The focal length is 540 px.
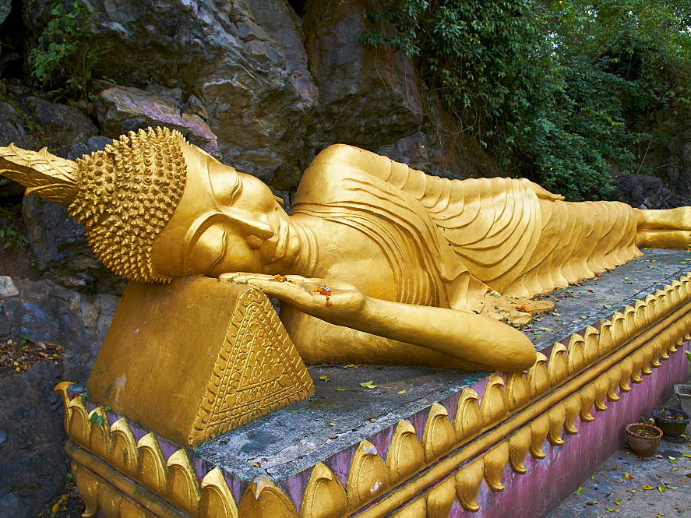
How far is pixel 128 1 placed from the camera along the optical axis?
123 inches

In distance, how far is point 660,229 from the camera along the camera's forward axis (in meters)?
4.23

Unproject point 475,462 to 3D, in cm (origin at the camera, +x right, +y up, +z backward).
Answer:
(43, -68, -183)

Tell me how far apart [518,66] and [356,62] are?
2.41 metres

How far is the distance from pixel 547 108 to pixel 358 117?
3.15 meters

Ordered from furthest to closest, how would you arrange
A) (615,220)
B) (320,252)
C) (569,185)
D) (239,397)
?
(569,185)
(615,220)
(320,252)
(239,397)

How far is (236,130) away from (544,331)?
2453mm

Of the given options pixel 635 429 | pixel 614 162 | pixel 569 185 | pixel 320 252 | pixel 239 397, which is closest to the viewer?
pixel 239 397

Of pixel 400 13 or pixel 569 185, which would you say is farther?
pixel 569 185

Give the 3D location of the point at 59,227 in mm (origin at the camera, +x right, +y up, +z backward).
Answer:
(-1473, 164, -2773)

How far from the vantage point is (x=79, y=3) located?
119 inches

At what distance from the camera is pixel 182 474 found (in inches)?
56.0

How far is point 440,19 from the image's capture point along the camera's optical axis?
487 cm

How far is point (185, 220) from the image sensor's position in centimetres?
179

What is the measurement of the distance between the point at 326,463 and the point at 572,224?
2.65m

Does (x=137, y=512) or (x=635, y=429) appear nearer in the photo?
(x=137, y=512)

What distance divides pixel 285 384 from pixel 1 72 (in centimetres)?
261

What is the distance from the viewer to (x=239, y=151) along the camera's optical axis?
151 inches

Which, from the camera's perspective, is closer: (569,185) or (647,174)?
(569,185)

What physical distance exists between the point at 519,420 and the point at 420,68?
398 centimetres

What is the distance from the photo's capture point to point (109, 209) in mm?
1722

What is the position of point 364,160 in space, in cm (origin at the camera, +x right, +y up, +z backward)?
(9, 47, -257)

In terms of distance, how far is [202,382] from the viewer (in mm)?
1537
